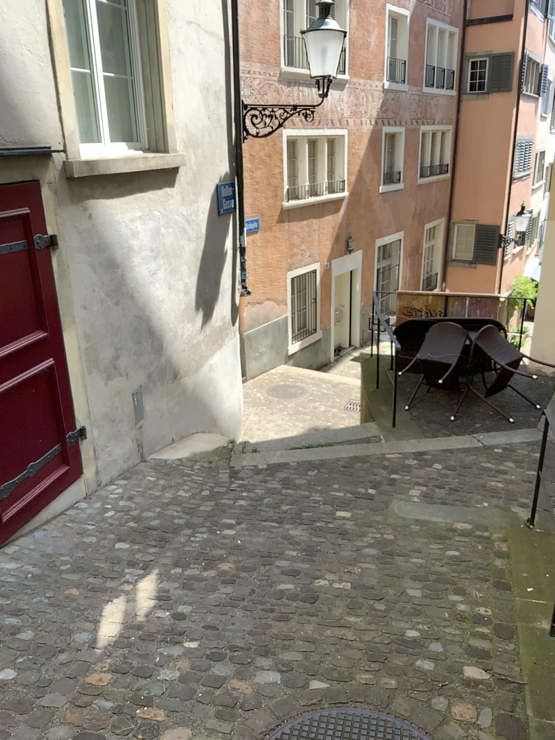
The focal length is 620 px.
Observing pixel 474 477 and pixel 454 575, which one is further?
pixel 474 477

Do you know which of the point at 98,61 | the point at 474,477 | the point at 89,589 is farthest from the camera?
the point at 474,477

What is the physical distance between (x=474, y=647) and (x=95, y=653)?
1.62 m

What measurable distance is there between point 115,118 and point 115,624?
11.5 feet

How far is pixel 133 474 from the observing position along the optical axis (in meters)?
4.75

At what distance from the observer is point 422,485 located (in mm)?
4742

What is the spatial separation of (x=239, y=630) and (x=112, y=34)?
4.12 m

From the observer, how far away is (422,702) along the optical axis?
2328mm

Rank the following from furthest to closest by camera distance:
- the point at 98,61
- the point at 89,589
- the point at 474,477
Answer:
the point at 474,477
the point at 98,61
the point at 89,589

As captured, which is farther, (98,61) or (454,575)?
(98,61)

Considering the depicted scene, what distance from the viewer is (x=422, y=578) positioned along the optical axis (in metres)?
3.27

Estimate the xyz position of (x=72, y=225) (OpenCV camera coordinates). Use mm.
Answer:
(-1286, -887, 3859)

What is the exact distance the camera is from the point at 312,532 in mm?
3857

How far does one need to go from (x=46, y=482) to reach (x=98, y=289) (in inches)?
51.9

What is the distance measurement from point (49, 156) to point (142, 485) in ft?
7.62

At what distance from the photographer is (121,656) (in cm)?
259

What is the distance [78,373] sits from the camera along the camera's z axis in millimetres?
4004

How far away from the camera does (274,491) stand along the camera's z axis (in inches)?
181

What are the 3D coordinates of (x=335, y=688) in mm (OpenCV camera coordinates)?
(220, 1241, 2402)

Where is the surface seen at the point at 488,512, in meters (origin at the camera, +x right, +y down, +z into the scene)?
(1.43, 0.98, 4.22)

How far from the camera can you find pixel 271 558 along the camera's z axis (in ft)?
11.5

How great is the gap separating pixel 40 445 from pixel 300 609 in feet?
6.13
